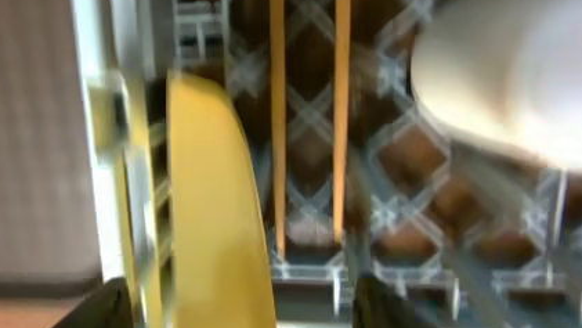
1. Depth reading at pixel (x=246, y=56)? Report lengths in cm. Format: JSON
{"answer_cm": 23.7}
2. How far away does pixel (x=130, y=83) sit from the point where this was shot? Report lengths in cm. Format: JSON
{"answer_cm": 17.9}
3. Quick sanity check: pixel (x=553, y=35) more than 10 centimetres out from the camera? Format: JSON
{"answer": true}
